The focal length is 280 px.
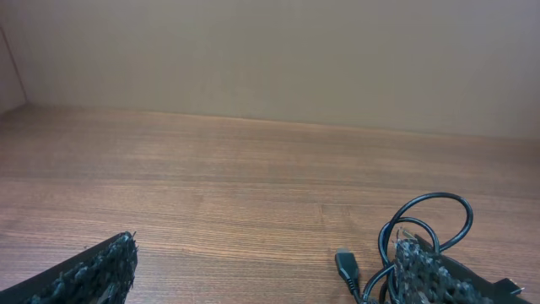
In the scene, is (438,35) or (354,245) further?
(438,35)

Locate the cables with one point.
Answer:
[434,240]

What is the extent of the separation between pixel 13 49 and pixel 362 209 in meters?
0.73

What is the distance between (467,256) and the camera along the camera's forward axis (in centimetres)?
32.0

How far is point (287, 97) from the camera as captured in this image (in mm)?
598

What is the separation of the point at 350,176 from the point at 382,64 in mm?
267

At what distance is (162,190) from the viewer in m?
0.38

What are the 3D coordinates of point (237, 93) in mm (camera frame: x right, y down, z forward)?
(-72, -130, 596)

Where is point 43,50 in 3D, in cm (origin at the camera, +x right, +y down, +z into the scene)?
(-46.5, -21.0, 55.5)

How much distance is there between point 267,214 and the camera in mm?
355

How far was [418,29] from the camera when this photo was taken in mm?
525

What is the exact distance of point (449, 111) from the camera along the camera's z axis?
1.982 feet

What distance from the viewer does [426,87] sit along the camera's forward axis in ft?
1.90

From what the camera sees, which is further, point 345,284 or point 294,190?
point 294,190

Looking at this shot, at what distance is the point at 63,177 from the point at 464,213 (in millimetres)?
574

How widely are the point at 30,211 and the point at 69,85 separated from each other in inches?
14.68

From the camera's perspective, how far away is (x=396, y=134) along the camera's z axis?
60.2 cm

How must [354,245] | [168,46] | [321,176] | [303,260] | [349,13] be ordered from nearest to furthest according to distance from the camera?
[303,260] < [354,245] < [321,176] < [349,13] < [168,46]
